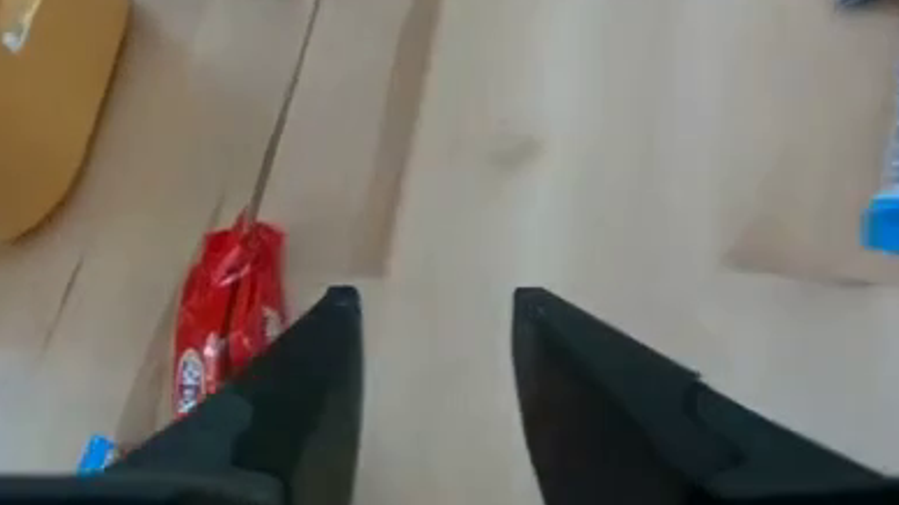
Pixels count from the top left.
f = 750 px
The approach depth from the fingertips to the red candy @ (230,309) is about 8.1 centimetres.
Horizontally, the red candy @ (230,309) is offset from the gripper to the left.
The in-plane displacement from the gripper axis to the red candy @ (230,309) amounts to 4.8 centimetres left and 4.4 centimetres down.
